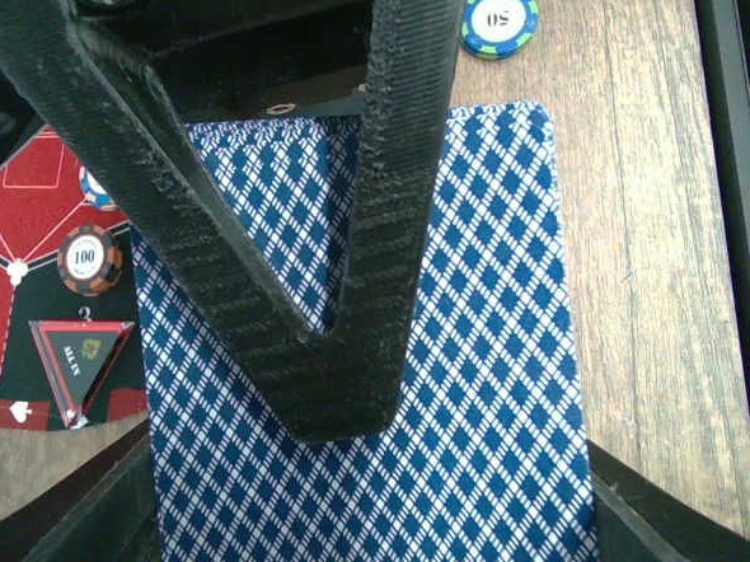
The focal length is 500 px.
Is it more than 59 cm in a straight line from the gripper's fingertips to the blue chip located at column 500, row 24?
no

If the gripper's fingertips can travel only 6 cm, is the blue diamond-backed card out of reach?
no

